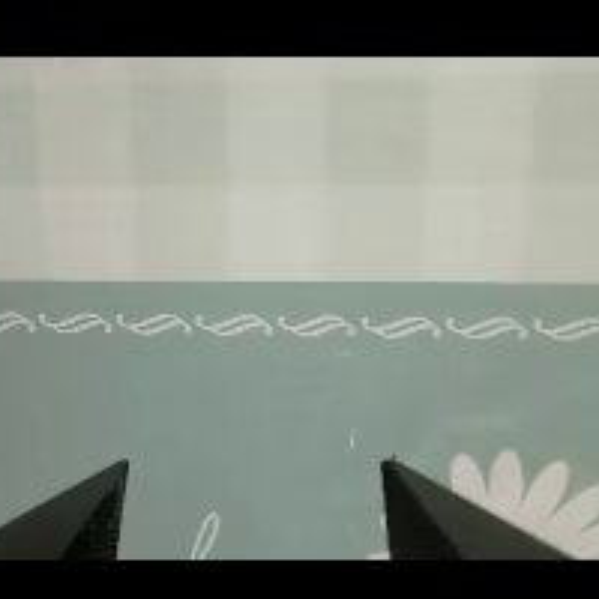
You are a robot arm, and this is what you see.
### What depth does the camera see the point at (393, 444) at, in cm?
31 cm.

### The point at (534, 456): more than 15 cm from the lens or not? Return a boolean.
True

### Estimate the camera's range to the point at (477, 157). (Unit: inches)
12 in.

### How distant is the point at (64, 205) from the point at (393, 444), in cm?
18 cm.

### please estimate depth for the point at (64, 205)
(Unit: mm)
298 mm.

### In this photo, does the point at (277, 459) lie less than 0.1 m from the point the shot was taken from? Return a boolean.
False

